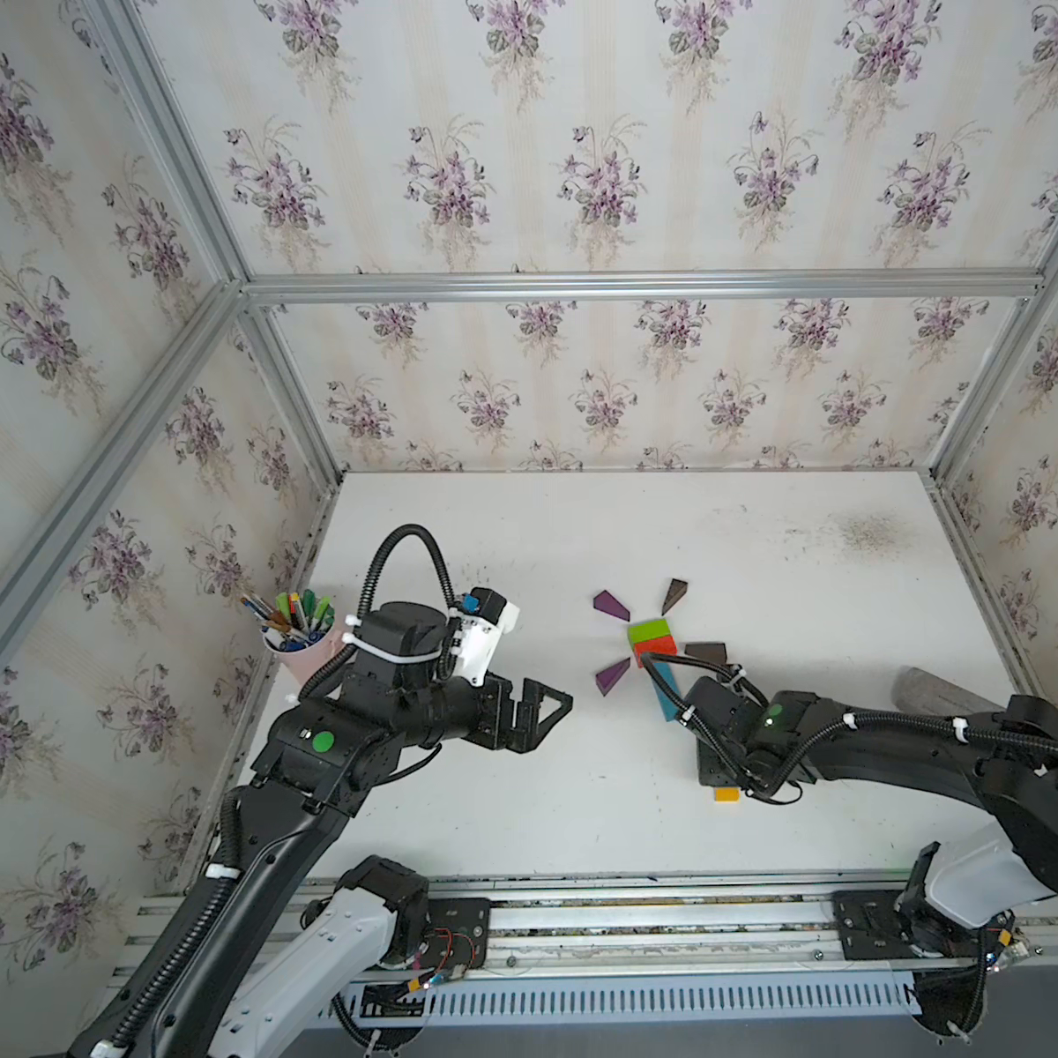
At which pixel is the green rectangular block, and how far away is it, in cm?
(649, 630), 99.9 cm
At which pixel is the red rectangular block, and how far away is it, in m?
(640, 632), 1.005 m
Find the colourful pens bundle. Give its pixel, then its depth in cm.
(293, 621), 90.2 cm
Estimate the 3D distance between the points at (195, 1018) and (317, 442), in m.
0.946
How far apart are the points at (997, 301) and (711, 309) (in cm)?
45.0
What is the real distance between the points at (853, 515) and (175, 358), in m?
1.055
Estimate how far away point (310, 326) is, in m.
1.026
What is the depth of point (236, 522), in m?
0.964
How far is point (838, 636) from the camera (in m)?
0.998
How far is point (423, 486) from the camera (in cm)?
123.9
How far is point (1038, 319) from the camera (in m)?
0.998
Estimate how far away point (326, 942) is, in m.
0.567
